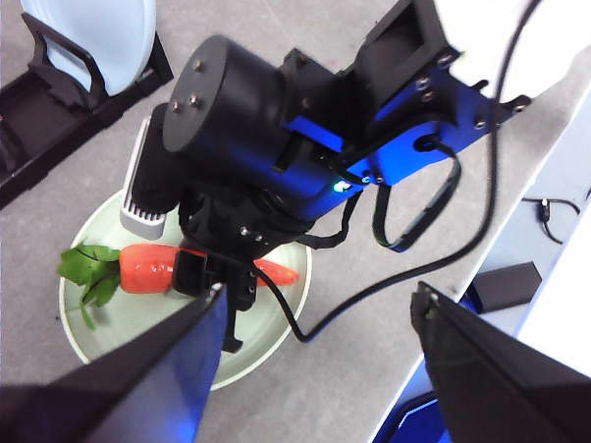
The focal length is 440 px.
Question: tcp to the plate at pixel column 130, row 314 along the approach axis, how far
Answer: 20.9 cm.

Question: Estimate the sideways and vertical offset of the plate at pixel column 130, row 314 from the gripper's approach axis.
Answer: 15.8 cm left; 14.0 cm down.

